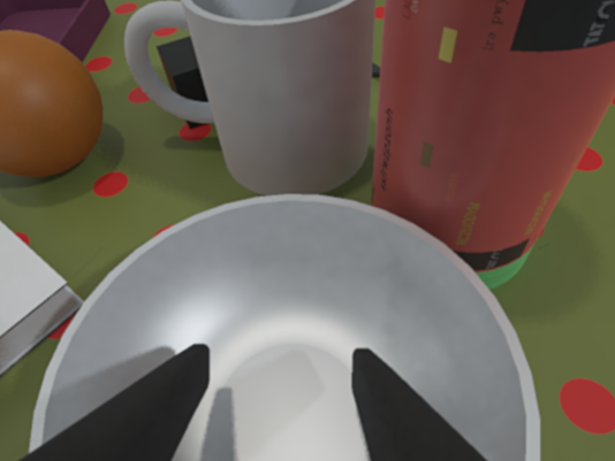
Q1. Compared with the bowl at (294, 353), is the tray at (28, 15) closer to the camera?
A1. no

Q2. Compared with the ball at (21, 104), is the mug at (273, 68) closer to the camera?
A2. yes

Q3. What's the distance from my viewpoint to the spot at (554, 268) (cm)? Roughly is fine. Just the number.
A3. 18

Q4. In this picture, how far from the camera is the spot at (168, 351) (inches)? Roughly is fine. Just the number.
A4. 6

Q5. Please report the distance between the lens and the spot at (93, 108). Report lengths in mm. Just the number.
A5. 215

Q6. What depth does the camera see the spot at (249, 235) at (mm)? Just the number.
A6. 166

